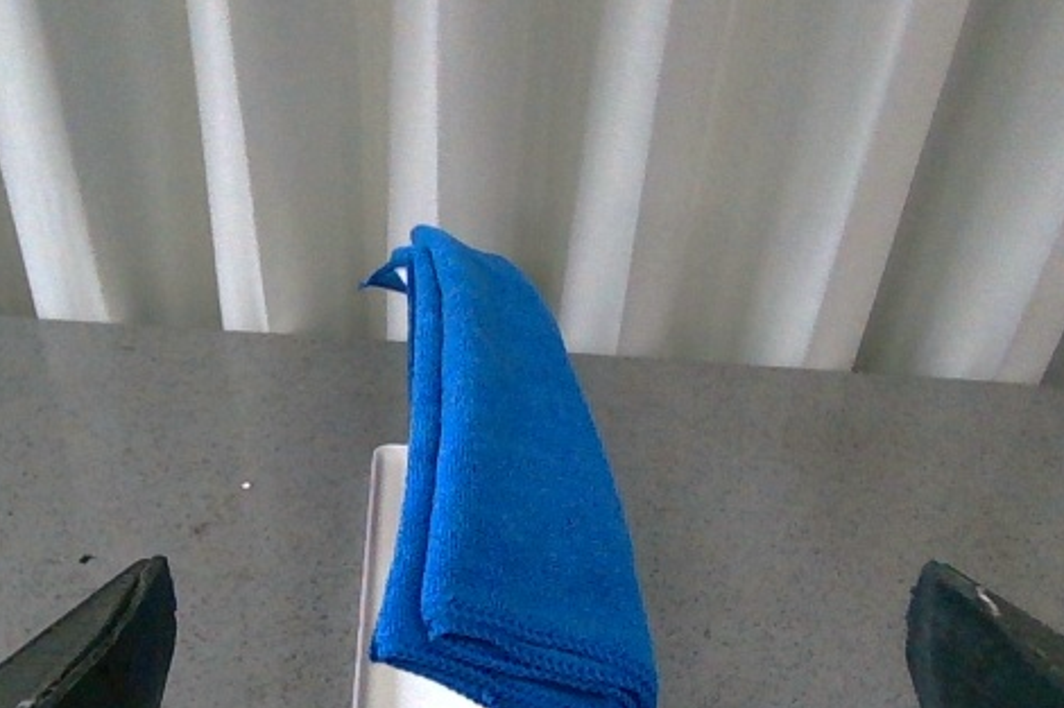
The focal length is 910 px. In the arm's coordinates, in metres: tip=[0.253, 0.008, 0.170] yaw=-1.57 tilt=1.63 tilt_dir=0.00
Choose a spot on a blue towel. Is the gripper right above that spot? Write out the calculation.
Blue towel: at (512, 596)
Going straight down, the gripper lands: below the picture
Gap right in the picture ~ 0.017 m
Gap up in the picture ~ 0.161 m
Picture right, in the arm's axes = (cos(yaw), sin(yaw)) = (cos(-1.57), sin(-1.57)) = (0.001, -1.000)
Picture up, in the arm's axes = (-sin(yaw), cos(yaw)) = (1.000, 0.001)
Move = gap right * picture right + gap up * picture up = 0.017 * (0.001, -1.000) + 0.161 * (1.000, 0.001) = (0.161, -0.017) m
Target = tip + move = (0.253, 0.008) + (0.161, -0.017) = (0.414, -0.009) m
Distance to move = sqrt(0.161**2 + (-0.017)**2) = 0.162 m
Lined up (within 0.02 m)? 0.162 >= 0.02, so no
